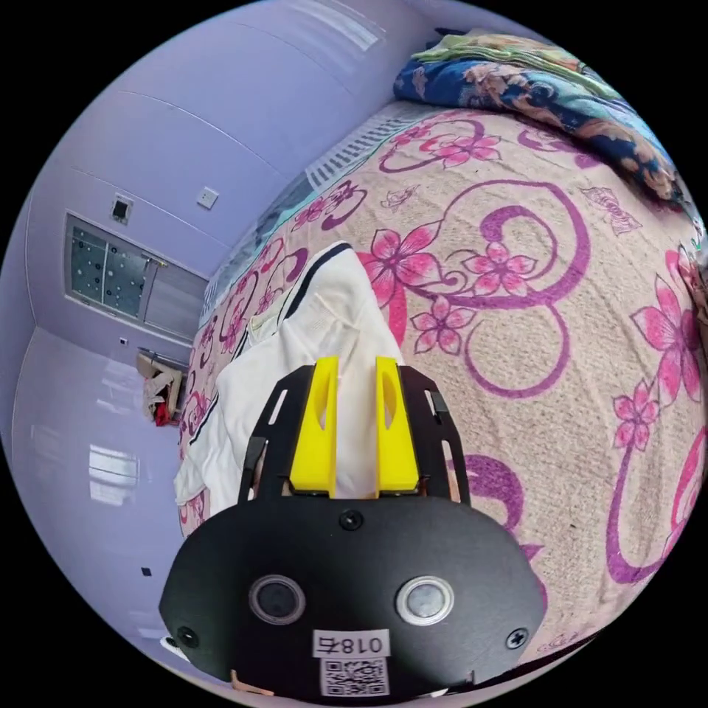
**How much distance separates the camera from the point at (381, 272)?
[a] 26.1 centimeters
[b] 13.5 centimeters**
[a]

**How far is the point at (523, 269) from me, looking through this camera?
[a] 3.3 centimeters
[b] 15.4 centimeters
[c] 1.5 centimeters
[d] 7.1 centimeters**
[b]

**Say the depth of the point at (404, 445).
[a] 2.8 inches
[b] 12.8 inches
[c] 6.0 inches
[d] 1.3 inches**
[a]

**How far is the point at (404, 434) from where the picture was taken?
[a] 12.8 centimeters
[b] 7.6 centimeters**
[b]

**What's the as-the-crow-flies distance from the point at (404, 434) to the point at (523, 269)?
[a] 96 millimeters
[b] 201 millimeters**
[b]

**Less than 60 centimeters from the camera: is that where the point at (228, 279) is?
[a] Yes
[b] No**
[b]

